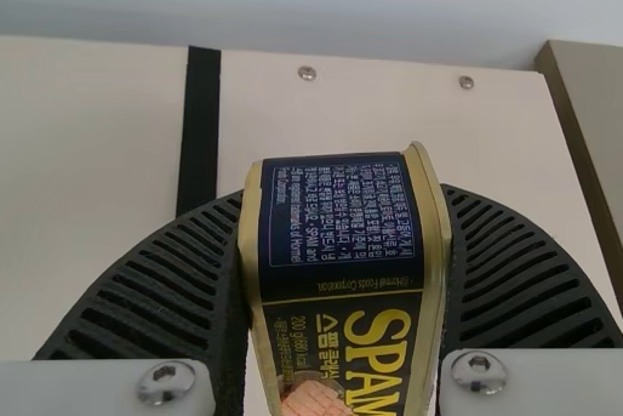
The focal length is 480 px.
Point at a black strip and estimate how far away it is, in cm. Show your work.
Pixel: (198, 127)
Endpoints: (182, 130), (219, 133)
Size in pixels = √((219 − 182)² + (133 − 130)²) = 37 px
Actual size ≈ 2.4 cm
Distance from the camera = focal length × actual size / size in pixels = 480 × 2.4 / 37 = 31.1 cm
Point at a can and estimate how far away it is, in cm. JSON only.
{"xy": [348, 285], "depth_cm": 9.9}
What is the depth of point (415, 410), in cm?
12.8
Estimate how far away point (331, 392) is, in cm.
11.8
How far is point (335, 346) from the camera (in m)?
0.108
